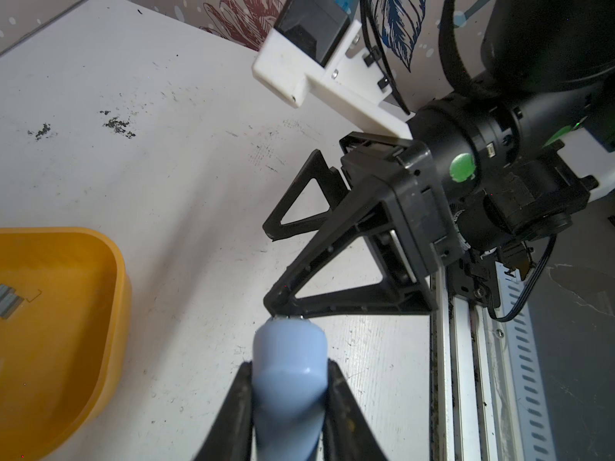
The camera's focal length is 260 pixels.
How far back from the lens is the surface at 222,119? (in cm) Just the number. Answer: 40.7
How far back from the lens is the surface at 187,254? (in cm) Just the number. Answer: 30.3
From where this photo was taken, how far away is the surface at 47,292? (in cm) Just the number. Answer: 24.7
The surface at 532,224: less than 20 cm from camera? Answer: no
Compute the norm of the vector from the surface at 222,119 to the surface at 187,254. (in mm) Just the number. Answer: 221
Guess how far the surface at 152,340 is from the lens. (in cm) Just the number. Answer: 25.7
